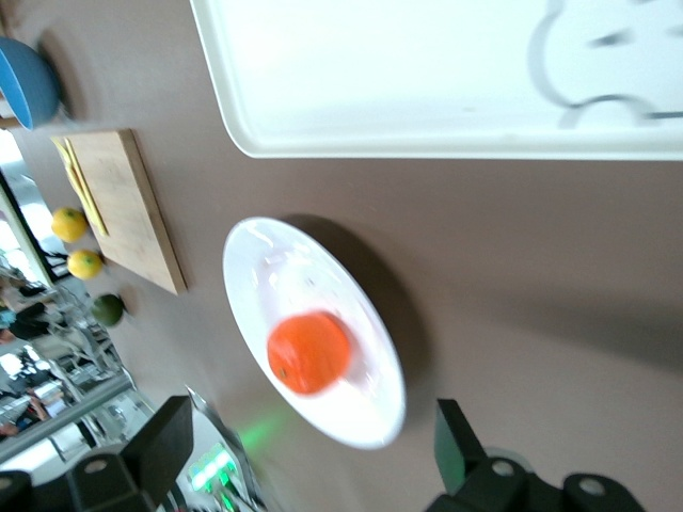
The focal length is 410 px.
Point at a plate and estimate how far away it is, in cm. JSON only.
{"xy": [281, 274], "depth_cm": 38.7}
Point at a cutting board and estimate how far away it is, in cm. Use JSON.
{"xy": [136, 242], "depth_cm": 64.4}
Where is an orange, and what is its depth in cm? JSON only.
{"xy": [310, 346], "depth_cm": 33.8}
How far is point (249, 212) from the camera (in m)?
0.402
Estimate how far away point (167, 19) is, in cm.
36.4
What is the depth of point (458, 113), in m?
0.211
